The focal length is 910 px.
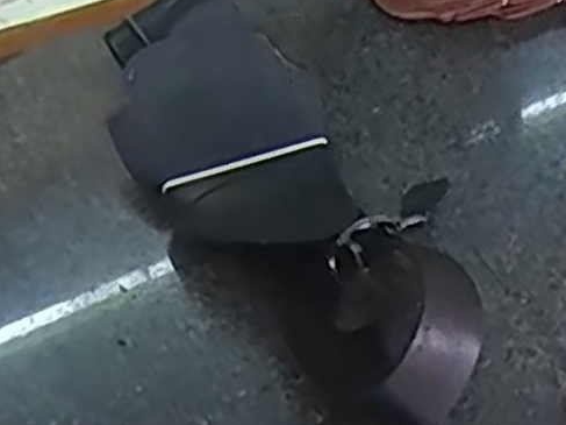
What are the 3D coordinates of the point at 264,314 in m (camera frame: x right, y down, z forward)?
(-0.008, 0.045, 0.407)

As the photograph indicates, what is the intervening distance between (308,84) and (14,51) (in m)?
0.198

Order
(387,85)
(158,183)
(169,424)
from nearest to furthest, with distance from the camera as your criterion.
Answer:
(169,424) < (158,183) < (387,85)

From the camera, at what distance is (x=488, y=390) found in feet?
1.257

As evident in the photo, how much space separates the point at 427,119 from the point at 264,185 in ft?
0.356

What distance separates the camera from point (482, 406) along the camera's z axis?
37.8 cm

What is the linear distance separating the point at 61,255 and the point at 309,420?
14.6cm

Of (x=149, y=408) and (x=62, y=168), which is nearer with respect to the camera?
(x=149, y=408)

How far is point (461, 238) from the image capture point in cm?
43.8

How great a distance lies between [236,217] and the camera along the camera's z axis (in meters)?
0.443

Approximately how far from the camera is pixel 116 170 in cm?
46.2

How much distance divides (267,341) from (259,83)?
13.9cm

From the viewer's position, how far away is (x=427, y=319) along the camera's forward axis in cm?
34.8

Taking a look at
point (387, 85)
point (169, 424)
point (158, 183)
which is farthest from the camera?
point (387, 85)

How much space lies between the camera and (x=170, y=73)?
465 millimetres

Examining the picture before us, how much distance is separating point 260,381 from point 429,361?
77mm

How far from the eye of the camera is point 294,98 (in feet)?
1.528

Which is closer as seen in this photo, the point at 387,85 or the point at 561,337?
the point at 561,337

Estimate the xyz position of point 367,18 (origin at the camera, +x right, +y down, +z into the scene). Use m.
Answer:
(0.053, -0.121, 0.562)

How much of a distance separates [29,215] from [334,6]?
23.7 centimetres

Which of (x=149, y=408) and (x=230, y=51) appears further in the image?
(x=230, y=51)

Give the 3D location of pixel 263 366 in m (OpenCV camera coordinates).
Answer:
(-0.008, 0.065, 0.391)

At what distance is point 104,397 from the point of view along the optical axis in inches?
15.01
